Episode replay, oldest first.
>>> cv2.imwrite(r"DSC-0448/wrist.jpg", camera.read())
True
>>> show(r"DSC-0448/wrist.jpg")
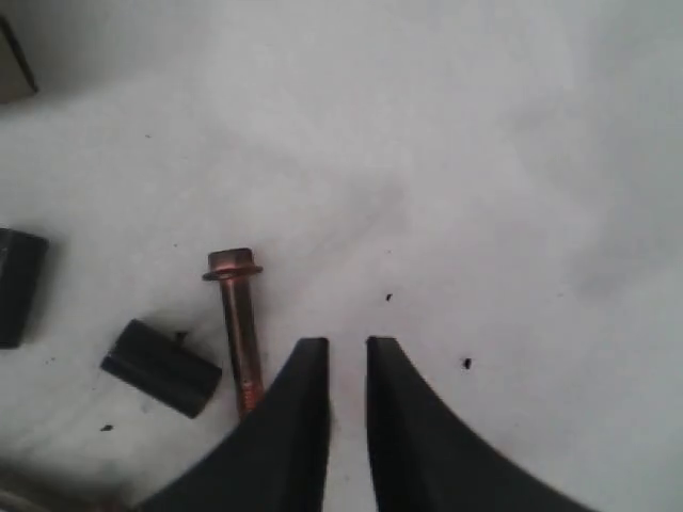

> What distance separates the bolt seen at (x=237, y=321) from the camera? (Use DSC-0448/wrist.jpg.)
6.9 inches
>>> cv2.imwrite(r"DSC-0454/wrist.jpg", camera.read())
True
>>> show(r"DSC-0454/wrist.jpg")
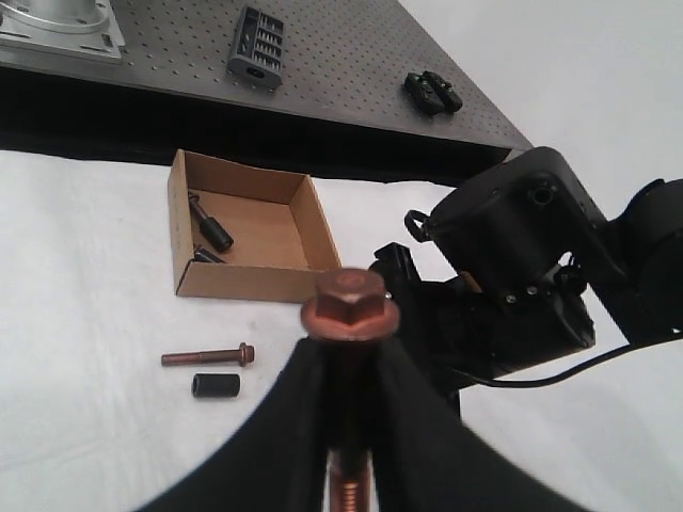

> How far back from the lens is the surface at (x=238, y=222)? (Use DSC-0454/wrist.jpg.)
22.1 inches
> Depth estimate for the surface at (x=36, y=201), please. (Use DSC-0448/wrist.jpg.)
6.5 inches
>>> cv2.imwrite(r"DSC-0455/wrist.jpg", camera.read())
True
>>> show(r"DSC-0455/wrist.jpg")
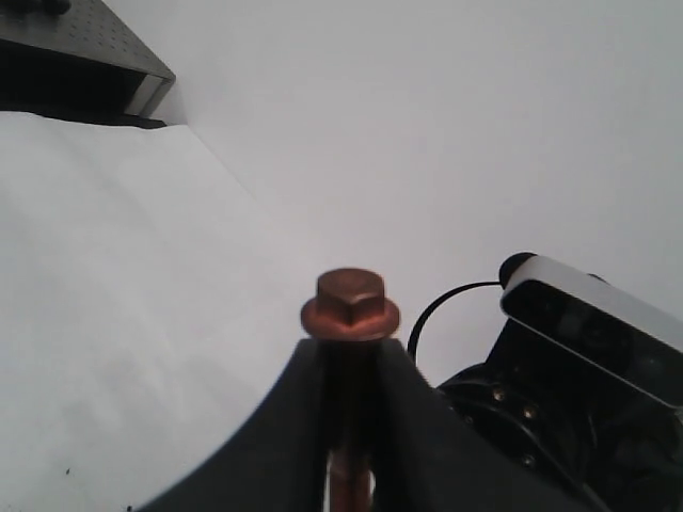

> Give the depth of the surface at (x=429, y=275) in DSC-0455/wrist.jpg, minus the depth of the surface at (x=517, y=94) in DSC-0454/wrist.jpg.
-12.0 inches
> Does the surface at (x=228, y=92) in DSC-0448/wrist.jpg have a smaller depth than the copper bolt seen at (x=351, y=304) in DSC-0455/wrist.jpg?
no
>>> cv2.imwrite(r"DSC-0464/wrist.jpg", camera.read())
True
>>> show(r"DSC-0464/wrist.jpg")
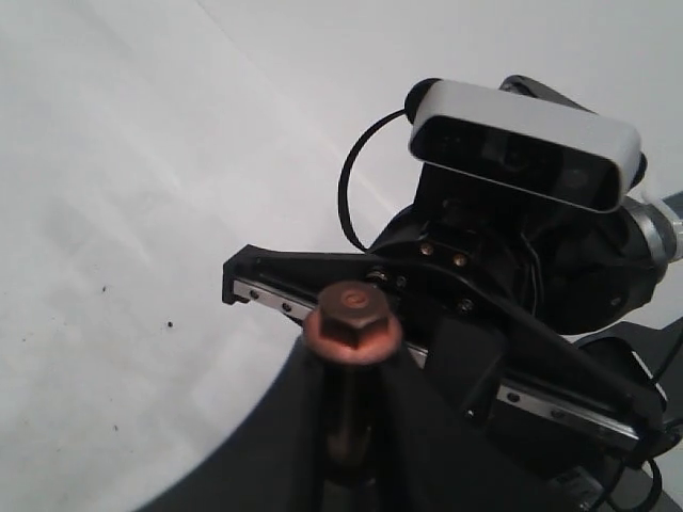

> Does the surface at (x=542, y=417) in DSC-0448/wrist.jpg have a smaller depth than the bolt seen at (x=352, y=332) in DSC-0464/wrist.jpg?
no
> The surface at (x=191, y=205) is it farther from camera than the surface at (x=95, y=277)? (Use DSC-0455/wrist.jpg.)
yes
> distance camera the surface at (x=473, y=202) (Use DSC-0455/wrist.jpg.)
27.4 inches
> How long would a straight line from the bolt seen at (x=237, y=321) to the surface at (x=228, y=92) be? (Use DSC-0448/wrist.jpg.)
3.2 inches
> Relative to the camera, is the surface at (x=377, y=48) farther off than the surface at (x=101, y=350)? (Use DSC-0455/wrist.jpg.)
yes
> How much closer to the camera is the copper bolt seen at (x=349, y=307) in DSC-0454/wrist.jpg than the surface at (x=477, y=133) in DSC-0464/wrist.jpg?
2.1 inches
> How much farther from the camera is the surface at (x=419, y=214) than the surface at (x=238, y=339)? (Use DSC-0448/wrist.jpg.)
1.1 inches
